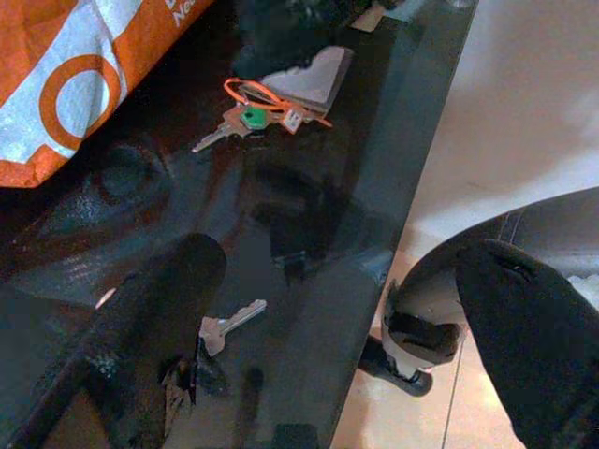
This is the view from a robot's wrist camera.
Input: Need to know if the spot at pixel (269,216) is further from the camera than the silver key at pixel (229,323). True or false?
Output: True
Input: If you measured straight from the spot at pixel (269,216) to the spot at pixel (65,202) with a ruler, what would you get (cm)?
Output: ~12.1 cm
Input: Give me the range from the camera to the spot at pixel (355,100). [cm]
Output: 27.1 cm, roughly.
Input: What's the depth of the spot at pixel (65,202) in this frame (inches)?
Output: Its depth is about 8.9 in.
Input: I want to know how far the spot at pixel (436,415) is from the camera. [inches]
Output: Maybe 29.8 in.
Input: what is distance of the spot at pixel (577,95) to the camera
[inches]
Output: Maybe 19.6 in.
